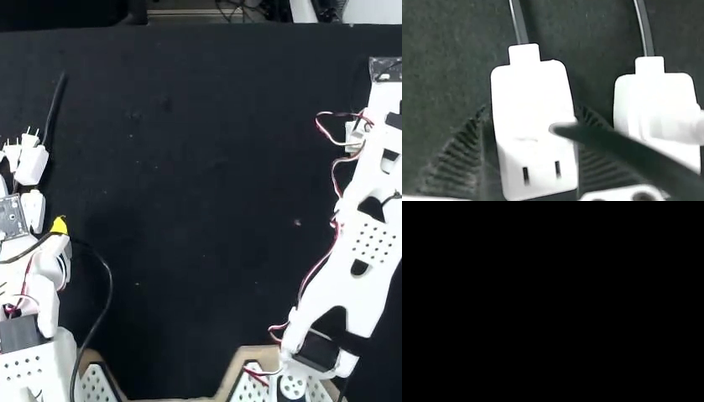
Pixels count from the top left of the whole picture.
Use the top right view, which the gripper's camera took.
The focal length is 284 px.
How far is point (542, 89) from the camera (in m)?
0.10
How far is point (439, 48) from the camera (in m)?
0.11
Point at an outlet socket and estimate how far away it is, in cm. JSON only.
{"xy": [533, 142], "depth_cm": 9.9}
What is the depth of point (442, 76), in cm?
11.3
